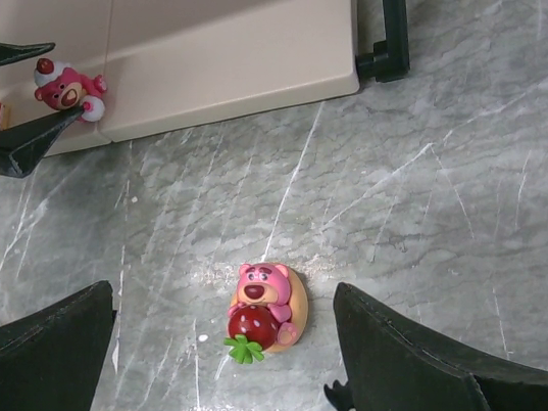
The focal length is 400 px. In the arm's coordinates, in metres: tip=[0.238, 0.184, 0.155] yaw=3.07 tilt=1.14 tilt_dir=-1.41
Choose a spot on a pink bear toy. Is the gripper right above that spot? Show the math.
Pink bear toy: at (62, 87)
Going straight down, the gripper lands at: (326, 310)
Error right in the image ≈ -0.197 m
Error up in the image ≈ 0.183 m
Image right, in the arm's axes = (cos(yaw), sin(yaw)) = (cos(3.07), sin(3.07)) = (-0.997, 0.072)
Image up, in the arm's axes = (-sin(yaw), cos(yaw)) = (-0.072, -0.997)
Move = error right · image right + error up · image up = -0.197 · (-0.997, 0.072) + 0.183 · (-0.072, -0.997) = (0.183, -0.197) m
New position = tip + move = (0.238, 0.184) + (0.183, -0.197) = (0.421, -0.013) m
Distance to move = √(0.183² + (-0.197)²) = 0.269 m
Lined up (within 0.02 m)? 0.269 ≥ 0.02, so no
